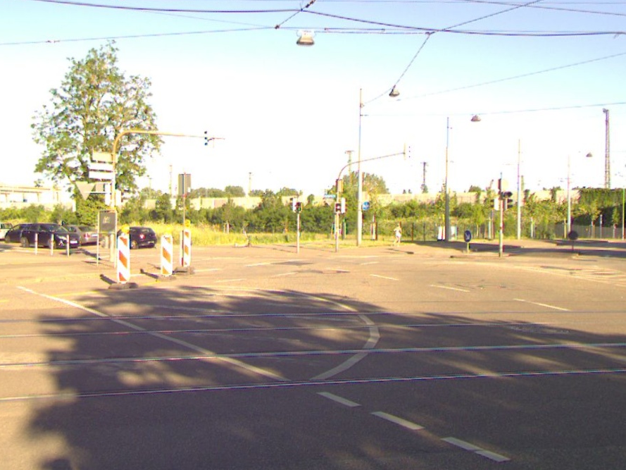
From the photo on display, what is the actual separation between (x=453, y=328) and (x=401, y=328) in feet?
2.56

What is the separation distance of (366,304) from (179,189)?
946 cm

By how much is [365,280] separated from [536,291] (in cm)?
381

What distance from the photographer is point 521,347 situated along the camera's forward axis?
913cm

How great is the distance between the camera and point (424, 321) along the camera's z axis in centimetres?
1101

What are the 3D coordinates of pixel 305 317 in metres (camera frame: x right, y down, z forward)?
(-0.16, 1.23, 11.00)

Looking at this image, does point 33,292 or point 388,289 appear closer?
point 33,292

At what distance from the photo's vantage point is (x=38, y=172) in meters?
55.5

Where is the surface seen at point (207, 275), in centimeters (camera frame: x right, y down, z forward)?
(-279, 103, 1808)

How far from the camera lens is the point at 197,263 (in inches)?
906

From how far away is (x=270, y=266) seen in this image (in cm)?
2204

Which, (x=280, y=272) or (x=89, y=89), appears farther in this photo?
(x=89, y=89)

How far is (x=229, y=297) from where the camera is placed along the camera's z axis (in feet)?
42.1

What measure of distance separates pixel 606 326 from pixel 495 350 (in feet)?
10.2

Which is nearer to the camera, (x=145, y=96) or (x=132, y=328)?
(x=132, y=328)

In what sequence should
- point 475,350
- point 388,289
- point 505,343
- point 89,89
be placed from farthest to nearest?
point 89,89, point 388,289, point 505,343, point 475,350

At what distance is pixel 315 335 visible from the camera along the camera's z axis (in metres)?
9.25

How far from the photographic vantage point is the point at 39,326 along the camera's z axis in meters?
9.12

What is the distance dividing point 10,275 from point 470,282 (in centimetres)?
1123

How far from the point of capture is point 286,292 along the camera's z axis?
14.1 m

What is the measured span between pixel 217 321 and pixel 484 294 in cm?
691

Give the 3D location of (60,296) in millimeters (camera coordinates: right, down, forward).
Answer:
(-4701, 1112, 12418)

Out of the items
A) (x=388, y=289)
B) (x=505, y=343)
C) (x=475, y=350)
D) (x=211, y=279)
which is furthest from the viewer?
(x=211, y=279)
